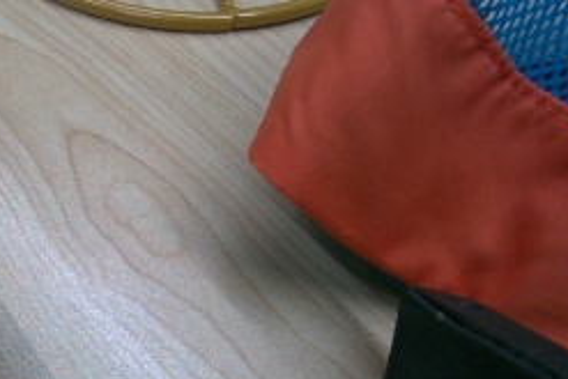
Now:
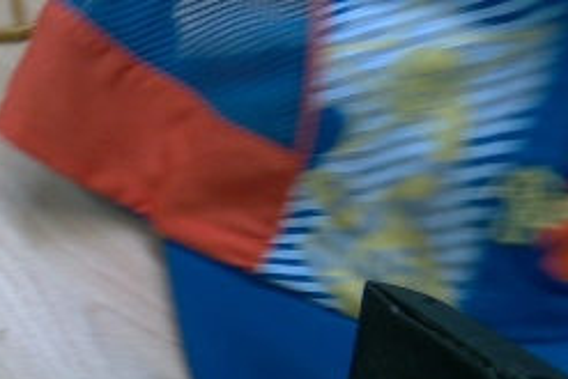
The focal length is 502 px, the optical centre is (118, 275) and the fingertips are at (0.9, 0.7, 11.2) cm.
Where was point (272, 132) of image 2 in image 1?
out of view
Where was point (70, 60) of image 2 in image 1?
[419, 62]
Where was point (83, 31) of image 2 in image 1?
[452, 16]
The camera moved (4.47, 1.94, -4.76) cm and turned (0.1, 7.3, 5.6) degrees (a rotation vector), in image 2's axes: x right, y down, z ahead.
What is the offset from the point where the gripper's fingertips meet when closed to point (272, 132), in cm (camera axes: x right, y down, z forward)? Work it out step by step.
Same point in image 1: out of view, so can't triangulate
Estimated depth ~ 12.0 cm
Right of the camera = (x - centre x) * depth / focal length = (272 - 118) * 12.0 / 502 = 3.7 cm
Down from the camera = (y - centre y) * depth / focal length = (132 - 275) * 12.0 / 502 = -3.4 cm
From the fingertips = (right, down, depth) - fingertips = (3.7, -3.4, 12.0) - (0.9, 0.7, 11.2) = (2.8, -4.1, 0.8) cm
Would closing now pinch that exact spot? no
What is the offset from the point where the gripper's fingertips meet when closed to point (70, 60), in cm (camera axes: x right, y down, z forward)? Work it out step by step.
Same point in image 1: (419, 62)
Lens distortion: small
Without the rotation = (419, 62) rotated by (-0.1, -7.3, -5.6) degrees = (318, 52)
Shift in x = 318 - 70 = 248 px
Pixels from centre = 318 - 118 = 200 px
Depth = (focal length * move right - pixels from centre * move ahead) / shift = (502 * 4.47 - 200 * (-4.76)) / 248 = (2243.94 - (-952)) / 248 = 3195.94 / 248 = 12.9 cm
Right of the camera = (x - centre x) * depth / focal length = (70 - 118) * 12.9 / 502 = -1.2 cm
Down from the camera = (y - centre y) * depth / focal length = (60 - 275) * 12.9 / 502 = -5.5 cm
From the fingertips = (right, down, depth) - fingertips = (-1.2, -5.5, 12.9) - (0.9, 0.7, 11.2) = (-2.1, -6.2, 1.7) cm
Would closing now pinch that exact spot? no
